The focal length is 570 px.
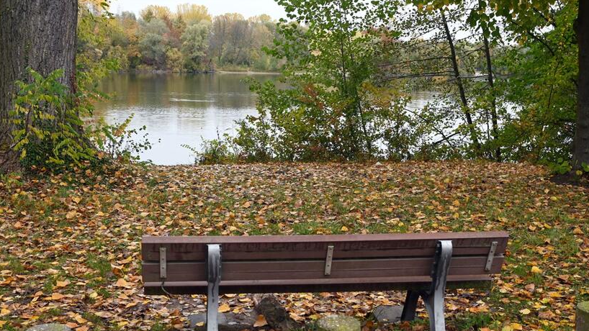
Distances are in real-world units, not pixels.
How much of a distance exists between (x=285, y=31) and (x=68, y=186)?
827cm

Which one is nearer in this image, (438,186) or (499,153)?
(438,186)

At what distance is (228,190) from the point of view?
878 centimetres

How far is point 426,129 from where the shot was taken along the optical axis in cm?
1479

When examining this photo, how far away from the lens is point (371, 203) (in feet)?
26.5

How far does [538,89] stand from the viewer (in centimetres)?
1220

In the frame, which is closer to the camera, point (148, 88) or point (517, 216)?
point (517, 216)

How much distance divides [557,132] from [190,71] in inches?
2333

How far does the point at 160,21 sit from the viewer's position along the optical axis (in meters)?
70.6

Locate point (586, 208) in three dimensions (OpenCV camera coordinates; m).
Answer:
(3.86, 0.57, 7.57)

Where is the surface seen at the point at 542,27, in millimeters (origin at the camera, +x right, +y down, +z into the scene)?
(5717, -3178, 13144)

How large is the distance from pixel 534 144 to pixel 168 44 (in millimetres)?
59369

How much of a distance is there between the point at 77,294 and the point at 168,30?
230ft

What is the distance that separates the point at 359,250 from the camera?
145 inches

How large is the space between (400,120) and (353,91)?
1615 mm

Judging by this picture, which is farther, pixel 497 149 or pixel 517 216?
pixel 497 149

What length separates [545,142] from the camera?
12.6 metres

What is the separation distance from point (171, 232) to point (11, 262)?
1816 millimetres

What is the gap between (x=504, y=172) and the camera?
1051 centimetres

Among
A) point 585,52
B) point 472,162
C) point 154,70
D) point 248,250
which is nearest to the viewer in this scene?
point 248,250

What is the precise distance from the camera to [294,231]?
6.82 meters

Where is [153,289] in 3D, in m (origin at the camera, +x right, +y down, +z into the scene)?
(-0.88, 0.78, 3.59)

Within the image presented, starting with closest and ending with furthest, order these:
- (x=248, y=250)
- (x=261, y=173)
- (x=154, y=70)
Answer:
(x=248, y=250), (x=261, y=173), (x=154, y=70)
